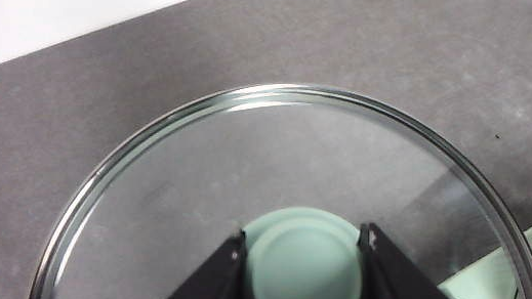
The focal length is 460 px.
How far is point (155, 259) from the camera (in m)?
0.359
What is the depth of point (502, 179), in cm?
43.5
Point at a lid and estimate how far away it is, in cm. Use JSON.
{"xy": [234, 157], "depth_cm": 39.3}
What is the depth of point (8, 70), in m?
0.449
